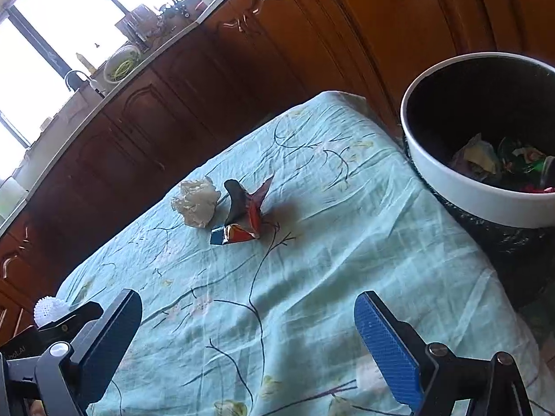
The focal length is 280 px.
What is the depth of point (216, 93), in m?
1.44
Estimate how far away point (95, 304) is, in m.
0.19
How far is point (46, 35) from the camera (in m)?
1.36
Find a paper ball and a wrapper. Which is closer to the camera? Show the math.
Paper ball: pixel (196, 201), depth ≈ 32.0 cm
Wrapper: pixel (243, 216), depth ≈ 25.3 cm
Compare the depths: 25.3 < 32.0
Closer: wrapper
